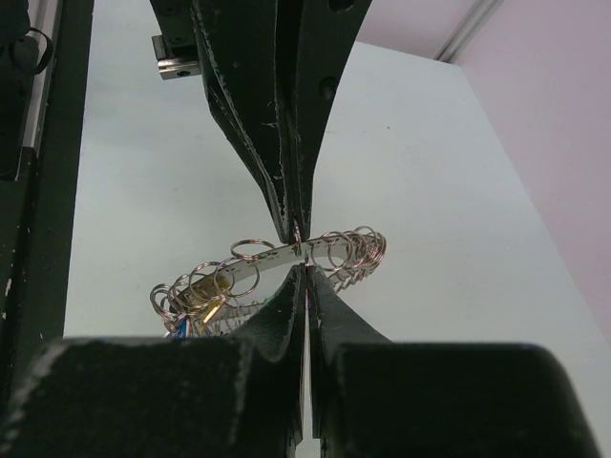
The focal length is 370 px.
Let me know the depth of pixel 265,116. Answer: 13.3 cm
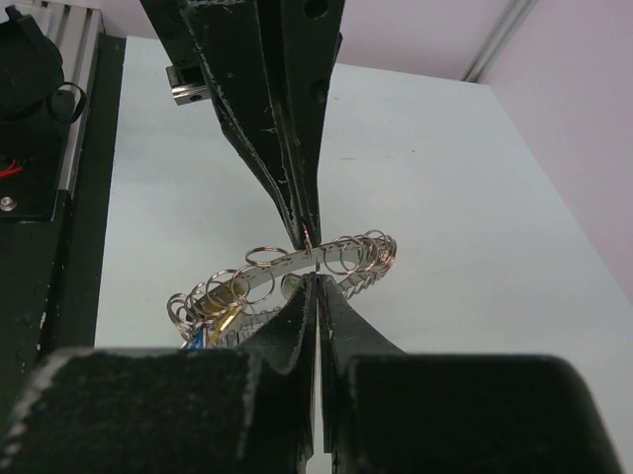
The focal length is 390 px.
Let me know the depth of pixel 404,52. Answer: 76.1 cm
